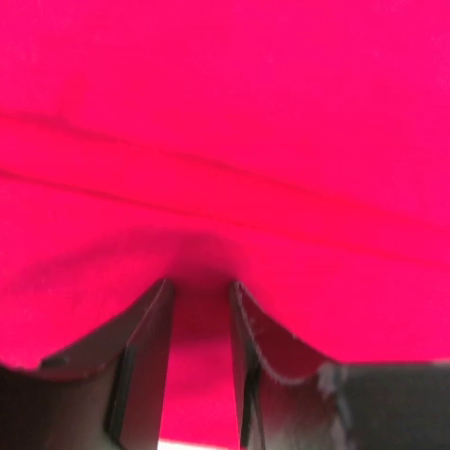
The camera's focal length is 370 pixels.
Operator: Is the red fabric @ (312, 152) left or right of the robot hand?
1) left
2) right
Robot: 2)
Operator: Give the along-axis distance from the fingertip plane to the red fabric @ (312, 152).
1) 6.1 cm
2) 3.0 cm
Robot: 2)
